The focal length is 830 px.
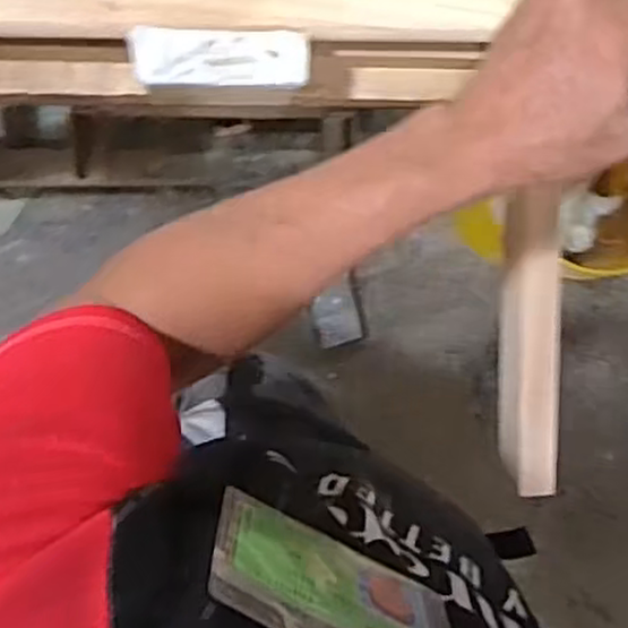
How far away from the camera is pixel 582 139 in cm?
40.2

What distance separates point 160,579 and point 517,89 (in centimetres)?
28.1

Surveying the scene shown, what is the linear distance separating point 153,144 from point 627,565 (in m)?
1.161

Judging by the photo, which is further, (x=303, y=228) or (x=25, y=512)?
(x=303, y=228)

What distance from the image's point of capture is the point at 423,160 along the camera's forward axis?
416 millimetres

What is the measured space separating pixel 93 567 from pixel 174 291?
0.181 m

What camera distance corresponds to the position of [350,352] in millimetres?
1561

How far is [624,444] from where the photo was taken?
60.51 inches

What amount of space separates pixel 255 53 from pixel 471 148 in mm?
241

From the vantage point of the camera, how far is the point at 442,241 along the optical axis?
1.526 meters

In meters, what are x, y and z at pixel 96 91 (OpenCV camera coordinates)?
(-0.171, -0.176, 0.664)

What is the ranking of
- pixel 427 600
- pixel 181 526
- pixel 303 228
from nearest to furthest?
pixel 181 526
pixel 427 600
pixel 303 228

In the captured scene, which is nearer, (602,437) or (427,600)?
(427,600)

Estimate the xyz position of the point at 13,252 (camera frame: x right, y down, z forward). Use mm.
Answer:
(-512, -104, 1438)

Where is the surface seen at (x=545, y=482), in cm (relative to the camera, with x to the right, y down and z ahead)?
(18.5, 13.5, 65.1)

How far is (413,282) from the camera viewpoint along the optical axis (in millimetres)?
1534

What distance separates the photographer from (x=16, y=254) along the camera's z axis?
1438 millimetres

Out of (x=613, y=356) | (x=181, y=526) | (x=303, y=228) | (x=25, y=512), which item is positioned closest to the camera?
(x=25, y=512)

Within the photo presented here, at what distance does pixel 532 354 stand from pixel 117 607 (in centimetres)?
46.7

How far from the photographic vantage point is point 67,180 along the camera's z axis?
1.304 metres

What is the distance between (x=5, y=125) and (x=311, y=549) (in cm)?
130.6

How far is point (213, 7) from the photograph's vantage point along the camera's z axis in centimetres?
59.3

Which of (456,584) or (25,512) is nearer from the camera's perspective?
(25,512)
